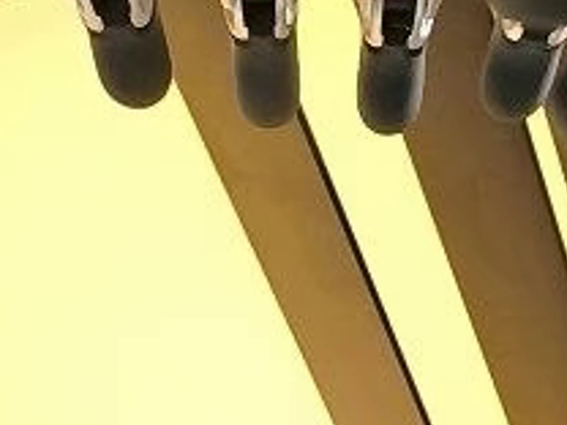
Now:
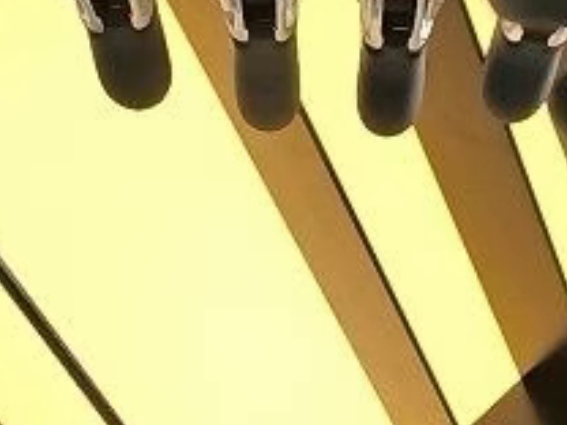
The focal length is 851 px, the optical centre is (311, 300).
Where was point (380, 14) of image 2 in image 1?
on the gripper
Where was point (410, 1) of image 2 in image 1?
on the gripper
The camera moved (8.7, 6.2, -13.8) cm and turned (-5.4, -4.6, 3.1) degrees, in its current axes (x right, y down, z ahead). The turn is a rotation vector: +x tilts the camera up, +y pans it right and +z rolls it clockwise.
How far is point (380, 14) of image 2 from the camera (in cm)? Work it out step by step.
Same point in image 1: it moves with the camera, so can't triangulate
Depth ≈ 15.8 cm
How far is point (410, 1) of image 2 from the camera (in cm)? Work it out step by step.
Same point in image 1: it moves with the camera, so can't triangulate
Depth ≈ 15.4 cm
